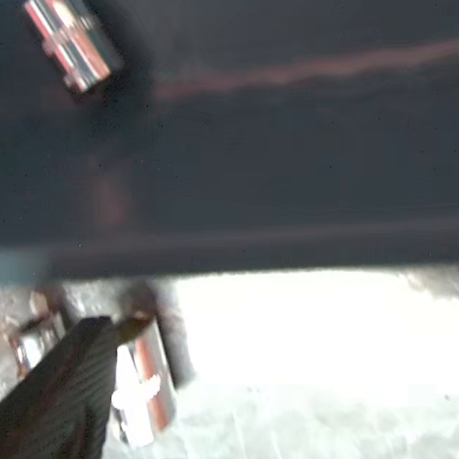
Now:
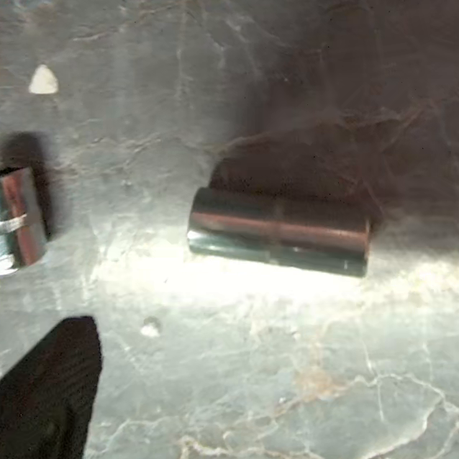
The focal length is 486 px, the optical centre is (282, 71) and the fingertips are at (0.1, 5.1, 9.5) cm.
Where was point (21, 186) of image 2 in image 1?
[150, 348]
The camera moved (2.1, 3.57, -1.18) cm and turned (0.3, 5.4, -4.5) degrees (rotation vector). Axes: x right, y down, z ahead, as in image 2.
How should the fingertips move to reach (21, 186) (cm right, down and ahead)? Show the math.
In image 1: (150, 348)
Lens distortion: small
With the camera's turn undone = (150, 348) rotated by (-0.3, -5.4, 4.5) degrees = (76, 347)
Disparity in y = 347 - 186 = 161 px
Pixels from centre = 347 - 71 = 276 px
Depth = (focal length × move down - pixels from centre × move ahead) / disparity = (486 × 3.57 - 276 × (-1.18)) / 161 = (1735.02 - (-325.68)) / 161 = 2060.7 / 161 = 12.8 cm
Right of the camera ≈ -6.8 cm
Down from the camera ≈ 2.9 cm
Offset = (right, down, depth) - fingertips = (-6.8, 2.9, 12.8) - (0.1, 5.1, 9.5) = (-6.9, -2.2, 3.3) cm
Between the fingers? no
